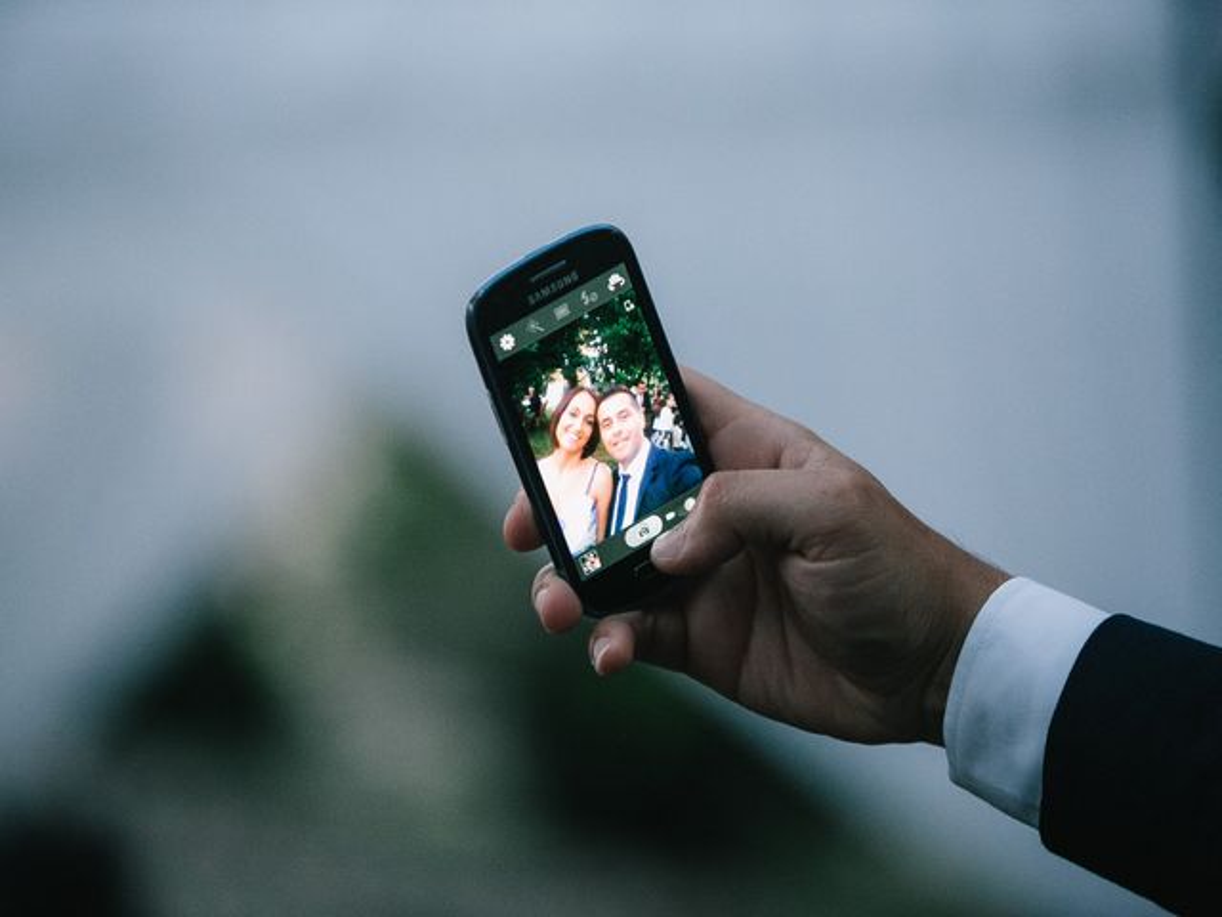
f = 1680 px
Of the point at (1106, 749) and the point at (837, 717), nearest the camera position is the point at (1106, 749).
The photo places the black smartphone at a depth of 57 centimeters.
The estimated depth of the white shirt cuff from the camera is 52 centimeters.
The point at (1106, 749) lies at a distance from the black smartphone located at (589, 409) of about 20 centimeters.
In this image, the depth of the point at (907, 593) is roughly 54 centimeters.
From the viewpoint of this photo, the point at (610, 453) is 57 centimeters away.
